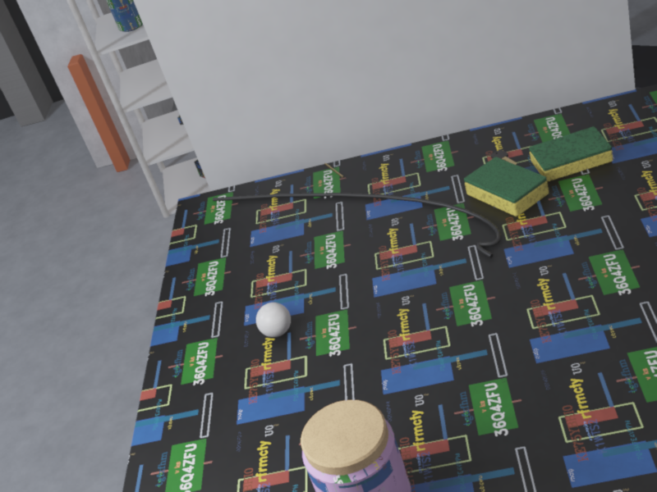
1. Depth reading at the sponge at x=506, y=186?
a) 127 centimeters b) 79 centimeters
a
2. Depth reading at the jar at x=352, y=450?
a) 60 centimeters b) 87 centimeters c) 42 centimeters
b
3. Depth reading at the ball at x=273, y=320?
a) 117 centimeters b) 42 centimeters c) 70 centimeters
a
